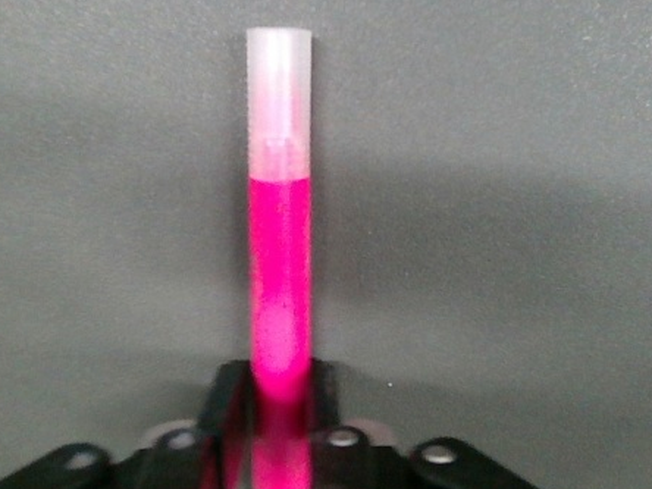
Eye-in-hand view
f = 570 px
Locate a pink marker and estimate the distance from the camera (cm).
(x=282, y=282), 14.2 centimeters
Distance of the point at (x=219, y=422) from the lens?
The point at (x=219, y=422) sits about 13.3 centimeters away.
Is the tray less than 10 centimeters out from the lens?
I don't see any tray in this image.
